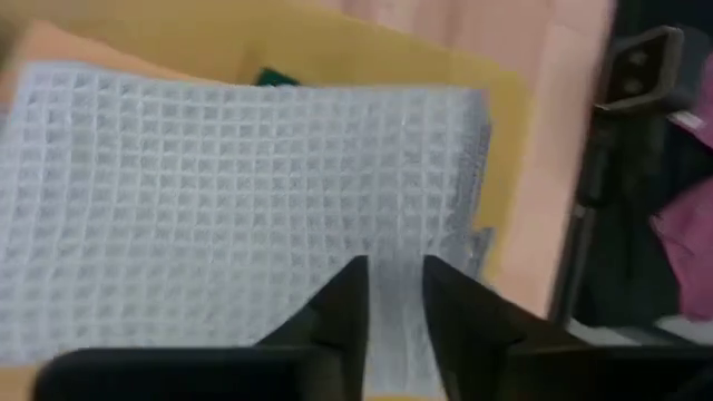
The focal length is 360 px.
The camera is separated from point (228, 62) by 207 millimetres.
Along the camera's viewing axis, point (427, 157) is 123 millimetres out.
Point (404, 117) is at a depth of 125 millimetres.
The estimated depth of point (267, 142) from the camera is 134 millimetres.
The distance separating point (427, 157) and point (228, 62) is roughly 145 millimetres.
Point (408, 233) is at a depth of 136 millimetres.
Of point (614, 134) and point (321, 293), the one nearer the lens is point (321, 293).
